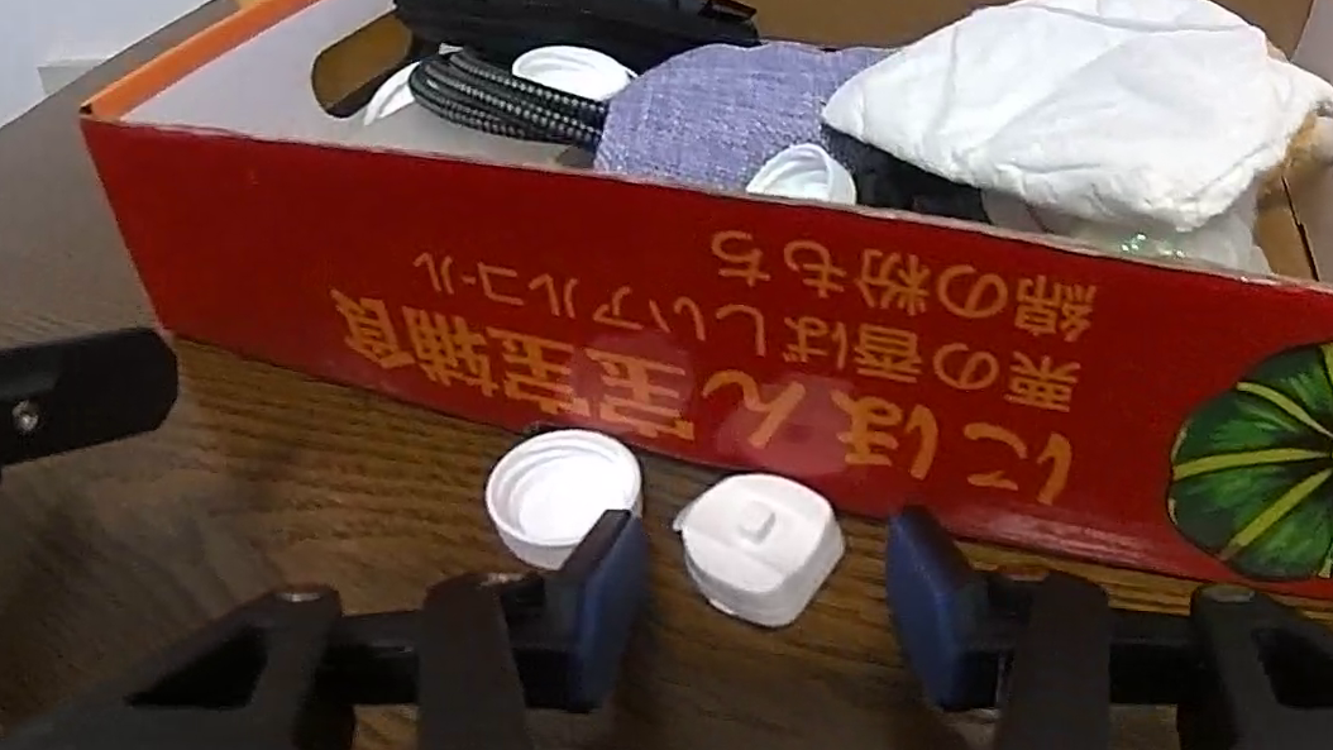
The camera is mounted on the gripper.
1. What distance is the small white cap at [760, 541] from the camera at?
16 cm
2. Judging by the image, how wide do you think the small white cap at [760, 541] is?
3 cm
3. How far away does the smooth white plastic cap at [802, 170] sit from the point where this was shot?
22 cm
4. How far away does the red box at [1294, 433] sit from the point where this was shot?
13 cm
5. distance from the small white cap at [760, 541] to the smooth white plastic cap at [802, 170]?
9 cm
